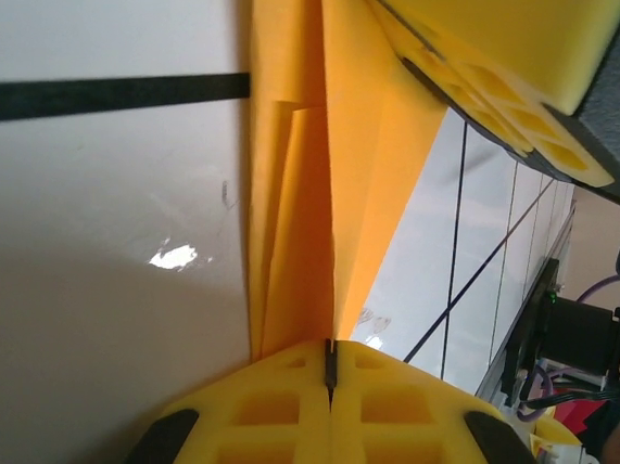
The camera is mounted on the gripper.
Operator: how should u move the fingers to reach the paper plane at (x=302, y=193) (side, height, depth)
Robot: Left by 0.2 inches, then up by 1.5 inches, then forward by 0.2 inches
